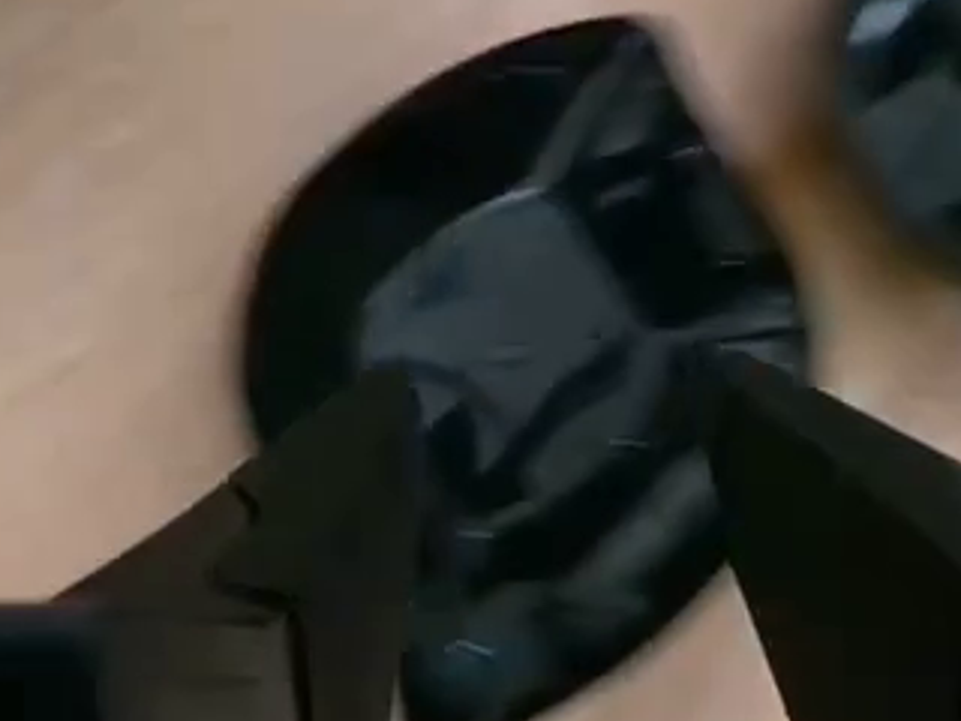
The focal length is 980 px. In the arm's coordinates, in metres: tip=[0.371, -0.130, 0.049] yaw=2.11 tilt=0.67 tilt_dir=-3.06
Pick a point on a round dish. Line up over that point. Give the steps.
Round dish: at (518, 358)
Where the gripper would land: (446, 404)
Offset right in the image ≈ 0.011 m
Offset up in the image ≈ 0.007 m
Image right, in the arm's axes = (cos(yaw), sin(yaw)) = (cos(2.11), sin(2.11)) = (-0.513, 0.858)
Image up, in the arm's axes = (-sin(yaw), cos(yaw)) = (-0.858, -0.513)
Move = offset right × image right + offset up × image up = 0.011 × (-0.513, 0.858) + 0.007 × (-0.858, -0.513) = (-0.012, 0.006) m
Goal = tip + move = (0.371, -0.130) + (-0.012, 0.006) = (0.359, -0.124) m
Length of the move = √((-0.012)² + 0.006²) = 0.013 m
Lined up before moving (within 0.02 m)? 0.013 < 0.02, so yes
